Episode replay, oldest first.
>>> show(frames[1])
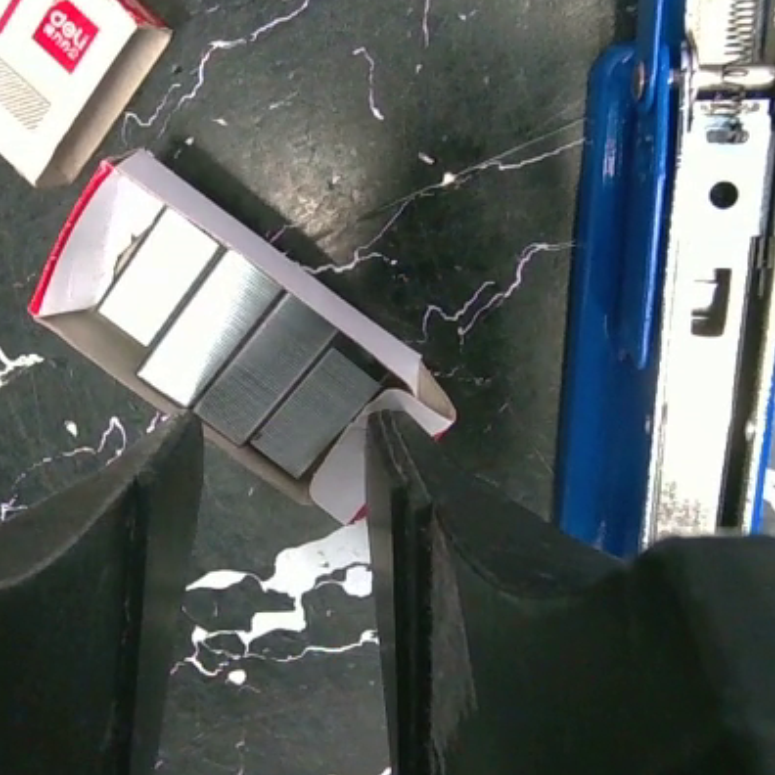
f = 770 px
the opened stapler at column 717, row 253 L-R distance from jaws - 64 millimeters right
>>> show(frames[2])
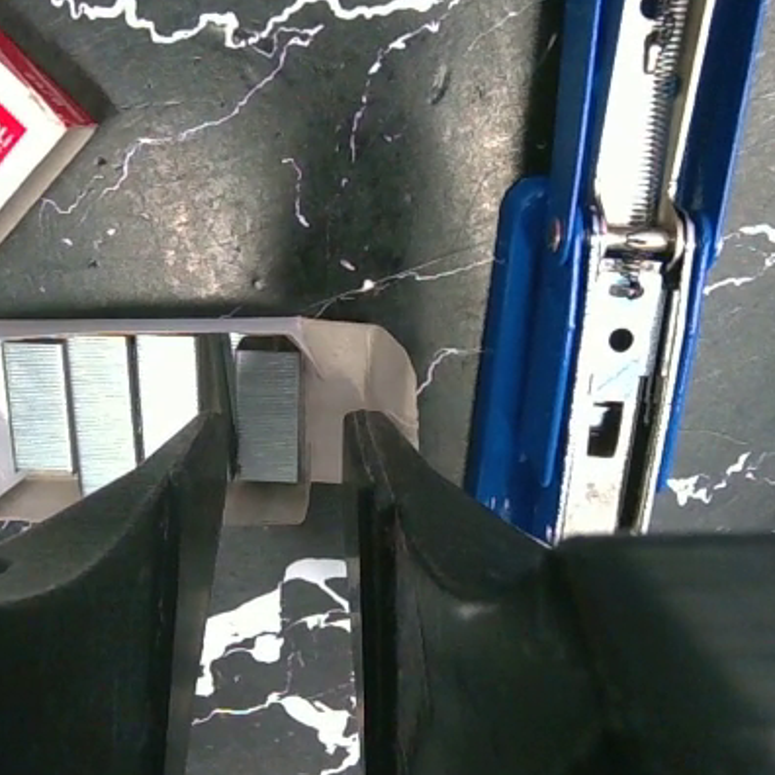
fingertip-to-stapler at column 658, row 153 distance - 81 millimeters
